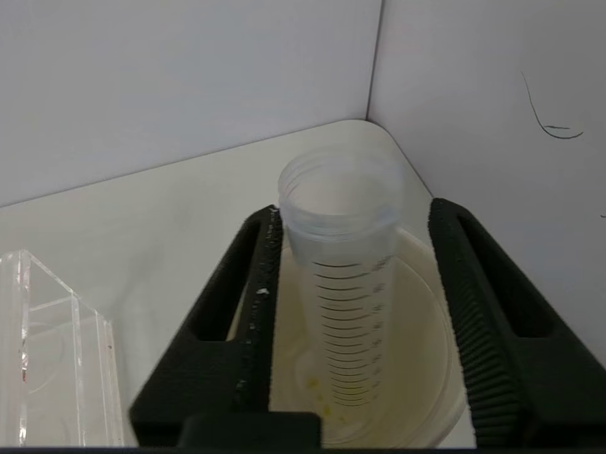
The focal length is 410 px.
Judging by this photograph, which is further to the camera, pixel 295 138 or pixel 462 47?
pixel 295 138

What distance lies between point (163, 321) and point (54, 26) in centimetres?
14.6

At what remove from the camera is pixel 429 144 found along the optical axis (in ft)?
0.767

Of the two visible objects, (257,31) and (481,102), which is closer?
(481,102)

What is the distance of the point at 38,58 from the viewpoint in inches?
7.85

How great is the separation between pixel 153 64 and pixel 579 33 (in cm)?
19.3

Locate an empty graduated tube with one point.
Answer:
[346, 264]

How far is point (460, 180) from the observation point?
0.214m

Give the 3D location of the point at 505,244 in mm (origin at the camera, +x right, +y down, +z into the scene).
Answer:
(98, 8, 194)

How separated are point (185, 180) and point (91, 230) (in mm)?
62

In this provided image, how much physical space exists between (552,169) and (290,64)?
0.160 meters

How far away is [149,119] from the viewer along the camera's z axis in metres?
0.246

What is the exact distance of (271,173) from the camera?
0.270 m

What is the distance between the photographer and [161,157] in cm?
27.2

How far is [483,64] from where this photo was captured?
172 mm

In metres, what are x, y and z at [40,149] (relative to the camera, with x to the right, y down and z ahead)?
(-0.147, -0.043, 0.237)

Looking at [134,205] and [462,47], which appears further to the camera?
[134,205]

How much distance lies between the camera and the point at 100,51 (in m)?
0.207
